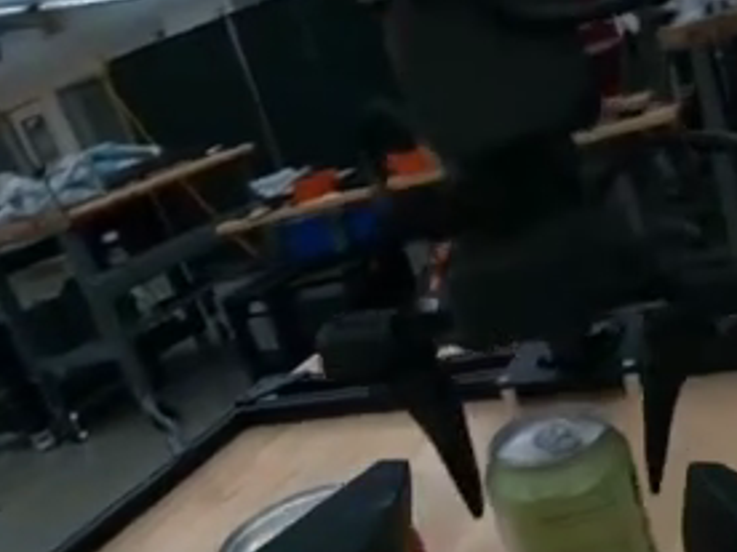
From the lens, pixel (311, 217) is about 3.19 m away.
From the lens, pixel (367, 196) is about 3.02 m away.
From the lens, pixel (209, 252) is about 3.80 m away.
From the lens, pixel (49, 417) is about 4.12 m away.
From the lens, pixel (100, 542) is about 0.73 m away.
